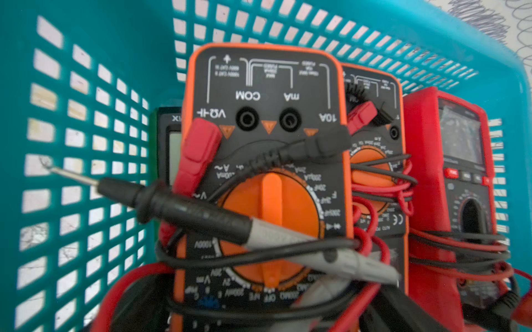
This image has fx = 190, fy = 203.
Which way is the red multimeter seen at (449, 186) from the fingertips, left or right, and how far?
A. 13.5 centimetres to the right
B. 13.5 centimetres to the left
A
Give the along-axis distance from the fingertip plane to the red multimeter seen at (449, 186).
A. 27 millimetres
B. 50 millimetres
B
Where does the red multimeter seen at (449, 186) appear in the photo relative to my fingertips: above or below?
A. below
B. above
B
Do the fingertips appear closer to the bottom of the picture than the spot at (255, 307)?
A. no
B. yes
A
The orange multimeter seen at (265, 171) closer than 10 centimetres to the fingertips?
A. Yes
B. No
A
